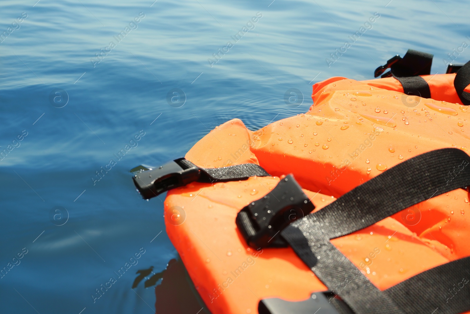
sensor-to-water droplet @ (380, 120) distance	0.46 meters
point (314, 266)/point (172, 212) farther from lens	point (172, 212)
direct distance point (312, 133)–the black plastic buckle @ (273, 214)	0.13 meters
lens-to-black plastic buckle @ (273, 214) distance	0.34 meters
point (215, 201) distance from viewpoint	0.39 meters
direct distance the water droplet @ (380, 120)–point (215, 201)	0.20 meters
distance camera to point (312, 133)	0.44 meters
